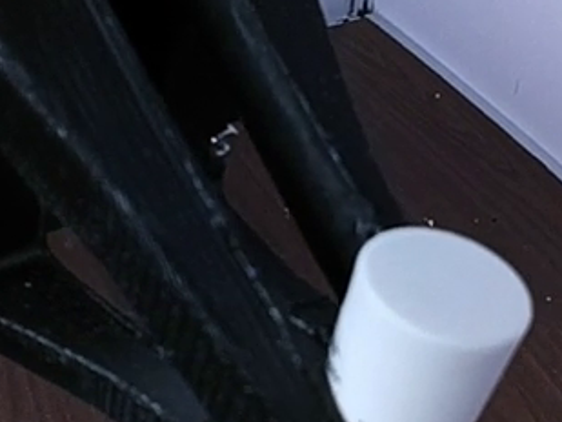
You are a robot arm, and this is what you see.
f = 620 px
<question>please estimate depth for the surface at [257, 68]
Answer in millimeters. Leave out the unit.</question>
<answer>71</answer>
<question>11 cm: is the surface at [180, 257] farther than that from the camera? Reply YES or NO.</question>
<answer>NO.</answer>
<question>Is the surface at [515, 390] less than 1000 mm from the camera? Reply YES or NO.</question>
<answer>YES.</answer>
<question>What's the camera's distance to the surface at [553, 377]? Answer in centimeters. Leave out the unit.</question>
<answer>48</answer>
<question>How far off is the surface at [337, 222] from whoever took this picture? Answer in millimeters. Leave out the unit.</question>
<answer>66</answer>
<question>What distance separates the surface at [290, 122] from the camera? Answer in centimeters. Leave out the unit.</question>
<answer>7</answer>
